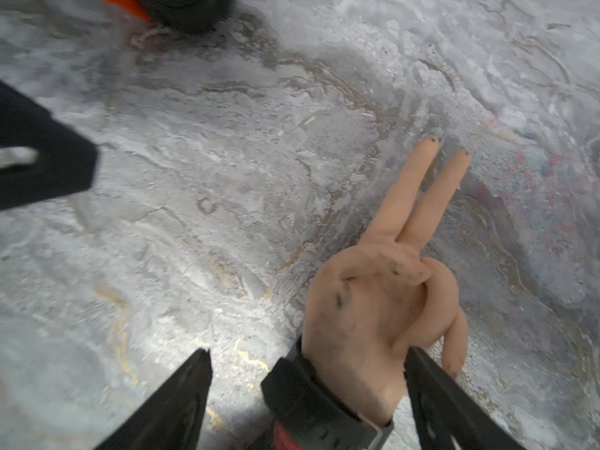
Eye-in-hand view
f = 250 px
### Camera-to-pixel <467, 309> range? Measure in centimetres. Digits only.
19.8

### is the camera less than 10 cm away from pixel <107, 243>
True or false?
false

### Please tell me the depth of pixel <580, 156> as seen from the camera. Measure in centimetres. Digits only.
21.6

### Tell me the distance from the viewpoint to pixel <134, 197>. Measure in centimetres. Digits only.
19.7

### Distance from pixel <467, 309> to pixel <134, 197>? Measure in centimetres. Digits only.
27.3

